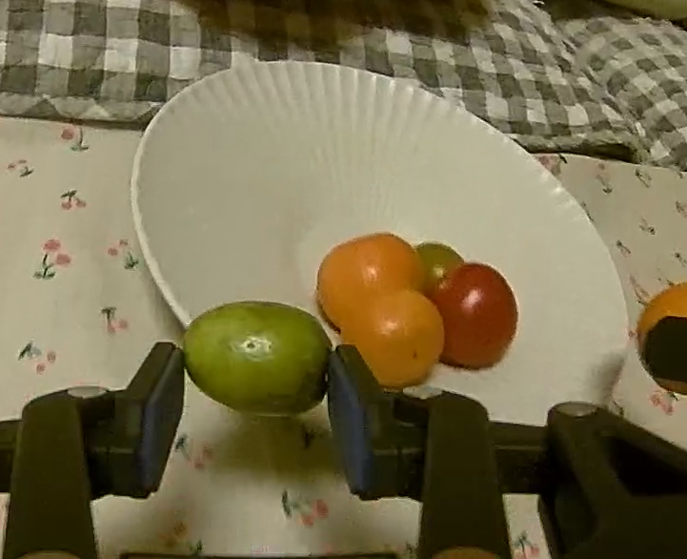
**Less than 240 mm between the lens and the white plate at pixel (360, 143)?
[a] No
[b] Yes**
a

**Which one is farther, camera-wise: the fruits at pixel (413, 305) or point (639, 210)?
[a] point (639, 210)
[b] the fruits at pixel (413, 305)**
a

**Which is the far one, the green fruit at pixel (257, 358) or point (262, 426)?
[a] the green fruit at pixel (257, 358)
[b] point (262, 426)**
b

